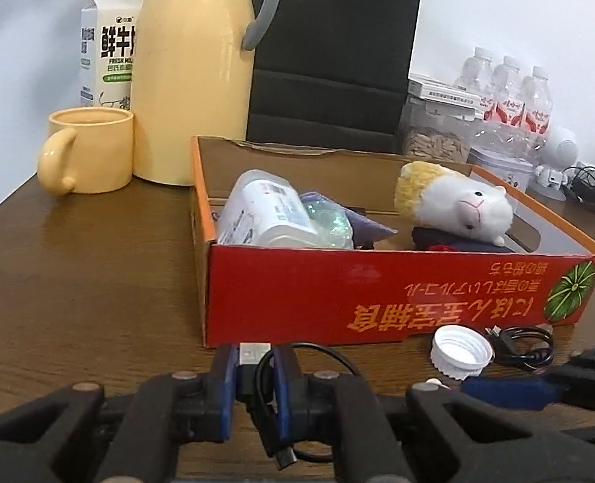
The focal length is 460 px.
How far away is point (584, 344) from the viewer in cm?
32.5

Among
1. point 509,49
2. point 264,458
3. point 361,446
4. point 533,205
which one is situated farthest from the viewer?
point 509,49

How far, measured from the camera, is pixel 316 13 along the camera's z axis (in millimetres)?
562

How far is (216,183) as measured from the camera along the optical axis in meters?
0.444

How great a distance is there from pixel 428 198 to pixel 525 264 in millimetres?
116

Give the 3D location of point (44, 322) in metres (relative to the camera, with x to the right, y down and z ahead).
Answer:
(-0.158, 0.051, 0.252)

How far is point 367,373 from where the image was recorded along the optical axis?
263 millimetres

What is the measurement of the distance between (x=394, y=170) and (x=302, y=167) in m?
0.104

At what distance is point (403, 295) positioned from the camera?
272mm

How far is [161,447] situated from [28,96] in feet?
2.571

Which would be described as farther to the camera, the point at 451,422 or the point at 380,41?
the point at 380,41

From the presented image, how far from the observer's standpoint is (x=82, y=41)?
0.501 metres

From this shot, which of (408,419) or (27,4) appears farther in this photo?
(27,4)

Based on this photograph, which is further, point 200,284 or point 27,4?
point 27,4

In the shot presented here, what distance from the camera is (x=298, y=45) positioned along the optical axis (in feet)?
1.900

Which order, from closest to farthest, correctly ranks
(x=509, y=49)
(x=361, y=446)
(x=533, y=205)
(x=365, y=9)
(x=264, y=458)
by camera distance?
(x=361, y=446) → (x=264, y=458) → (x=533, y=205) → (x=365, y=9) → (x=509, y=49)

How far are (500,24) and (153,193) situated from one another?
0.649 m

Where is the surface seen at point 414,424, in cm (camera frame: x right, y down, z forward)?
(2.5, 3.8, 8.8)

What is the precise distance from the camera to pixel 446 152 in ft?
2.100

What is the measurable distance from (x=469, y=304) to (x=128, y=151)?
0.368 metres

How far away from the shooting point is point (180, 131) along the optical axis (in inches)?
18.20

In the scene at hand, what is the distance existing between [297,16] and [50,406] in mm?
593

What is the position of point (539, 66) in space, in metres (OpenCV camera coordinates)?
(0.457, -0.321, 0.717)
